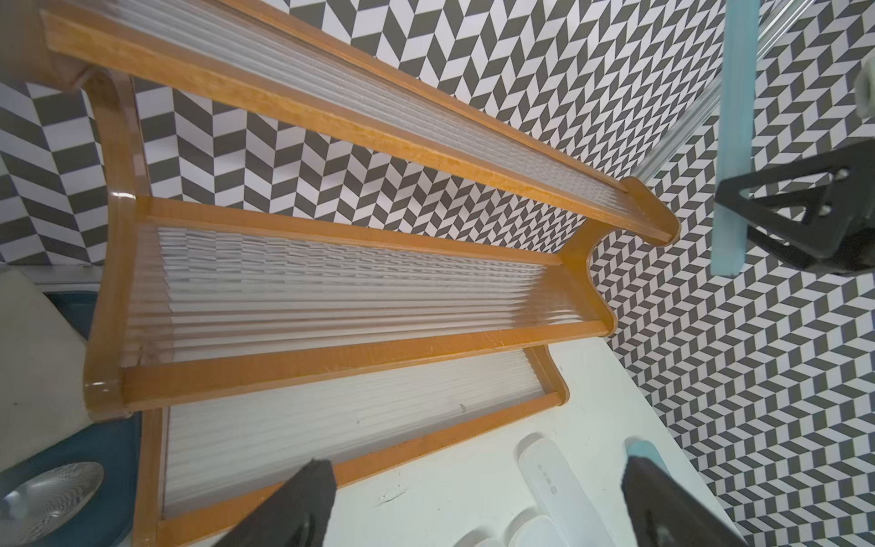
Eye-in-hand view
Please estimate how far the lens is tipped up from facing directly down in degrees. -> 50 degrees
